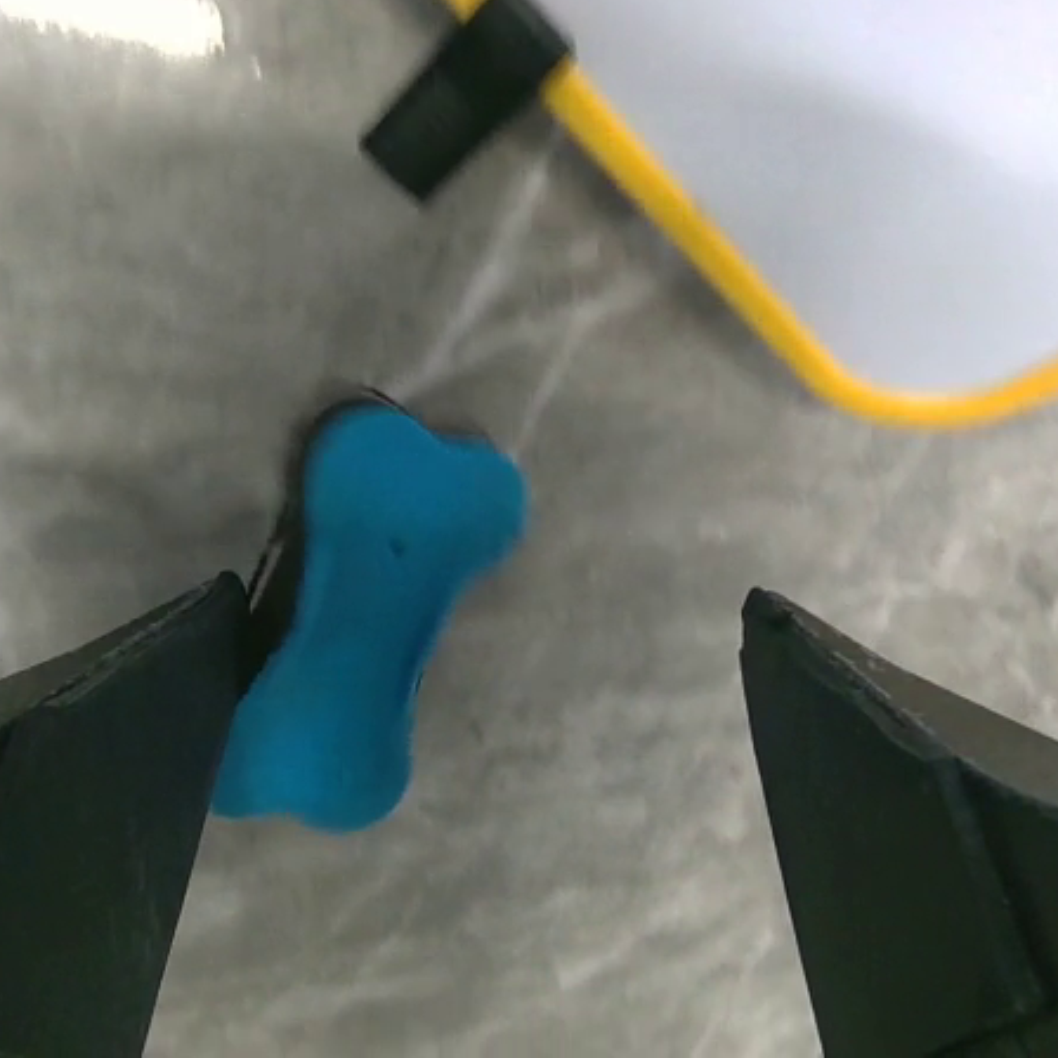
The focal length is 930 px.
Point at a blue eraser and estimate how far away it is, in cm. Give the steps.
Pixel: (414, 508)
Endpoints: (323, 827), (430, 430)
Apparent size = √((430 − 323)² + (827 − 430)²) = 411 px
True size ≈ 6.8 cm
Depth = focal length × true size / apparent size = 930 × 6.8 / 411 = 15.4 cm
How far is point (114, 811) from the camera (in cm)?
10.3
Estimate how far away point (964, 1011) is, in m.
0.072
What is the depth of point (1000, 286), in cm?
13.5
